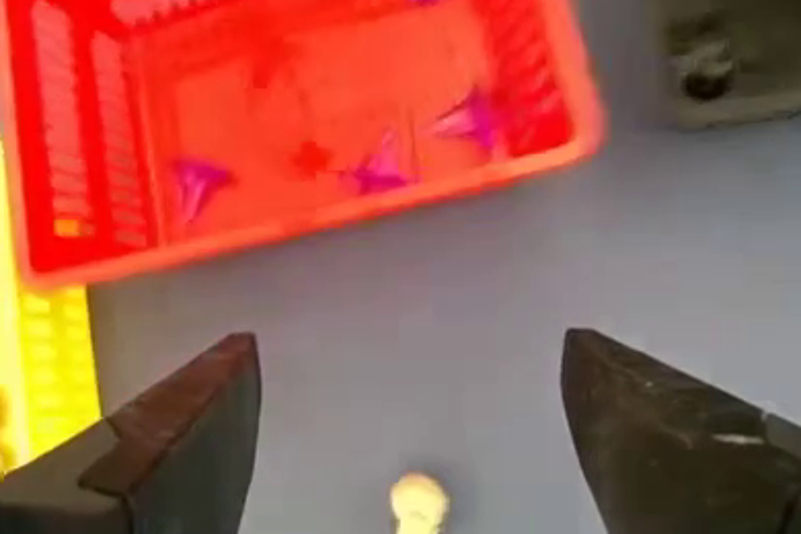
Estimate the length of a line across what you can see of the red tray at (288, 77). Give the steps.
True span ≈ 15.8 cm
Edge pixels: (0, 95), (577, 31)
Span in pixels = √((577 − 0)² + (95 − 31)²) = 581 px
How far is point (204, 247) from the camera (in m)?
0.169
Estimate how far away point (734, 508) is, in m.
0.065
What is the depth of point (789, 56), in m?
0.196
